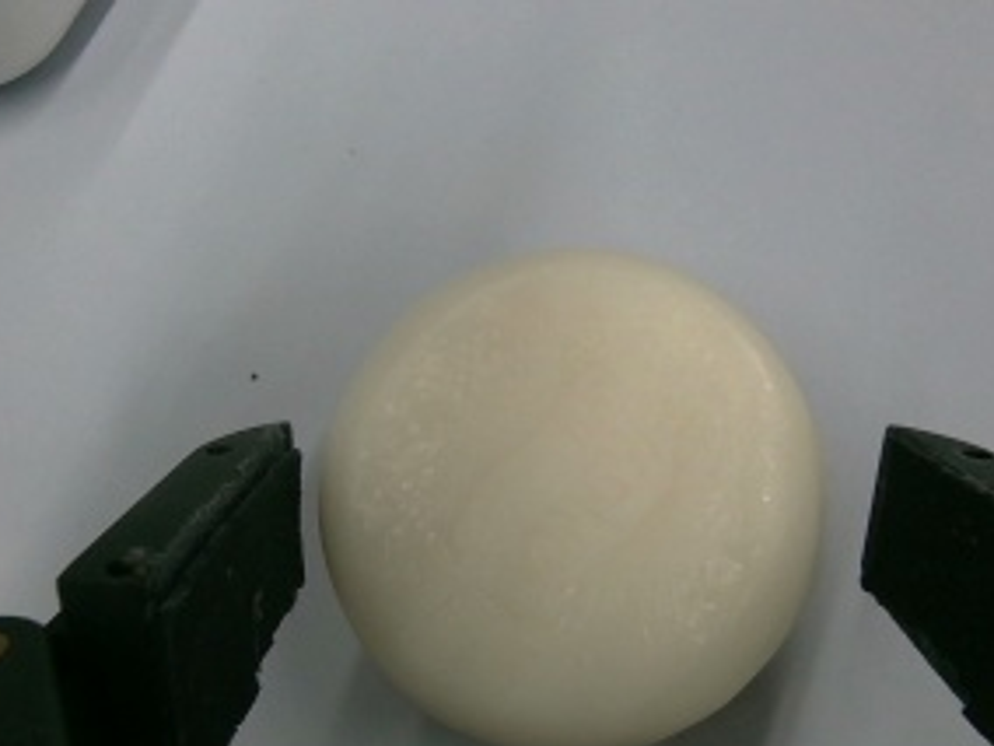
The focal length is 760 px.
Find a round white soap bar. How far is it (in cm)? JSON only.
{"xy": [572, 481], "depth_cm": 9.4}
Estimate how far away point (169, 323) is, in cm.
14.0
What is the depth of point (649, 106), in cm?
14.4
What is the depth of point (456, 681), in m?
0.091
